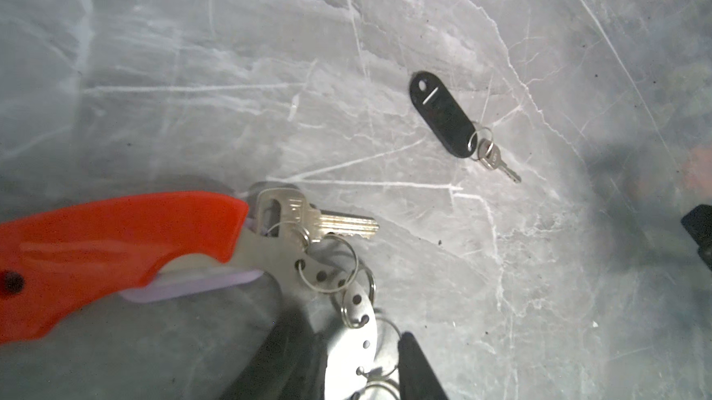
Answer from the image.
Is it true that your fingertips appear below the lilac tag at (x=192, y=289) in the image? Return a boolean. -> true
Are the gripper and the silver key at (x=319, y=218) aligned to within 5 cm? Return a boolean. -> true
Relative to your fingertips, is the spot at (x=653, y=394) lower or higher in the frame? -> lower
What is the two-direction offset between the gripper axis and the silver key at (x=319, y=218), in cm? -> 1.7 cm left, 2.9 cm up
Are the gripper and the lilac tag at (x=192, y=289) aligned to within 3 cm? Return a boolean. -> false
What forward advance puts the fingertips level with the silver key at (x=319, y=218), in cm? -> around 3.6 cm
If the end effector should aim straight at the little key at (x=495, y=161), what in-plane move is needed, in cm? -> 7.8 cm right, 3.3 cm up
